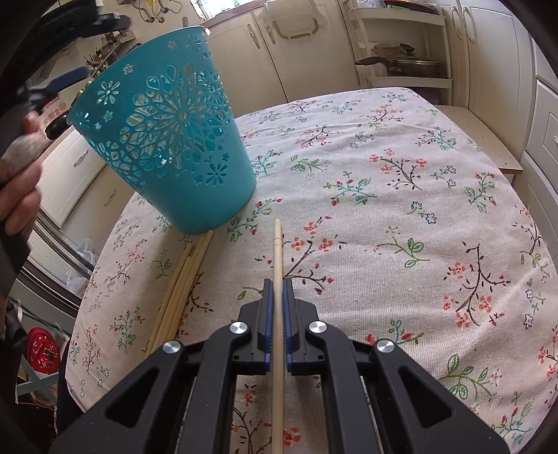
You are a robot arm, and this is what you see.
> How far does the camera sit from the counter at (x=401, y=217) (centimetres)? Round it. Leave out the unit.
13
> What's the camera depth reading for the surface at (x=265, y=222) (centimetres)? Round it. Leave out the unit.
17
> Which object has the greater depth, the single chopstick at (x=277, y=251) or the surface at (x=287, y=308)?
single chopstick at (x=277, y=251)
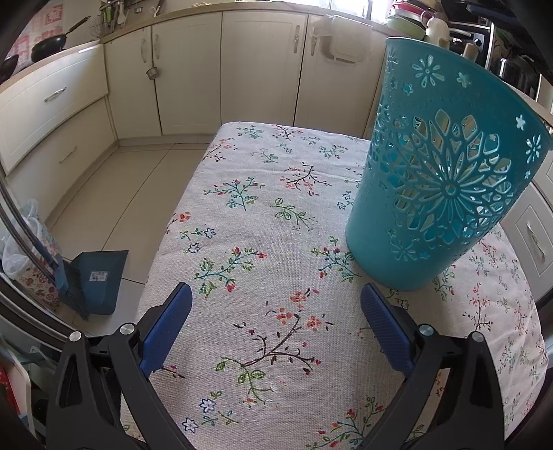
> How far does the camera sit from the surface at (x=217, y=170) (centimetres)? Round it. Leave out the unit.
21
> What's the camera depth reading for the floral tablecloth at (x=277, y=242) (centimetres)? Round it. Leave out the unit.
16
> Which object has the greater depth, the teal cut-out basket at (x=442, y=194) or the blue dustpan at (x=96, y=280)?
blue dustpan
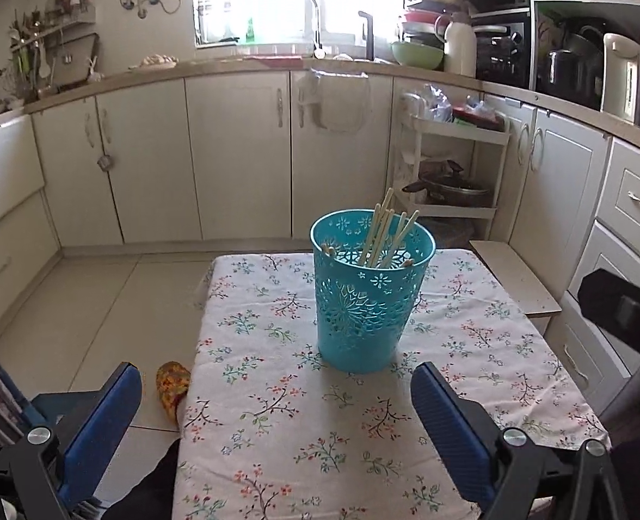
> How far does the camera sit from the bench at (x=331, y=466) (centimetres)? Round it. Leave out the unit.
27
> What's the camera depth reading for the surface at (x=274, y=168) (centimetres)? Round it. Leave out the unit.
119
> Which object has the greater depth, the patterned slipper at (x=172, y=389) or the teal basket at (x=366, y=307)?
patterned slipper
